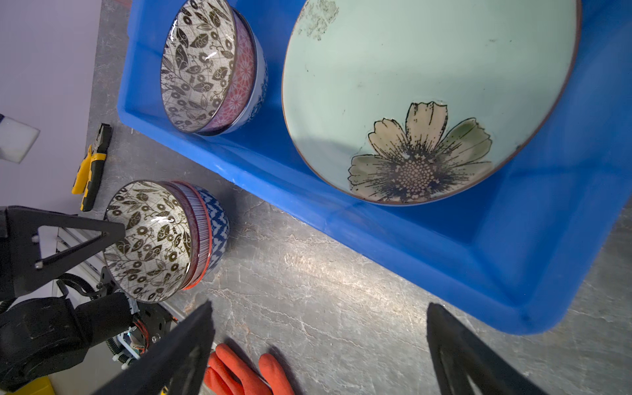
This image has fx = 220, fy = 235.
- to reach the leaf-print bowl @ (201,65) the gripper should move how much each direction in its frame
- left by 13.0cm / up by 9.3cm / forward by 22.3cm
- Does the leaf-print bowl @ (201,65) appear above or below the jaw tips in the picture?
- above
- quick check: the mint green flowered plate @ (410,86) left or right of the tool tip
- right
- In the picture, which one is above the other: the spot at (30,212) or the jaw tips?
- the spot at (30,212)
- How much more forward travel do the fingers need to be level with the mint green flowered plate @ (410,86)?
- 12.7cm
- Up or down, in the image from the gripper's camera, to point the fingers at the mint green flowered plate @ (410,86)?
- up
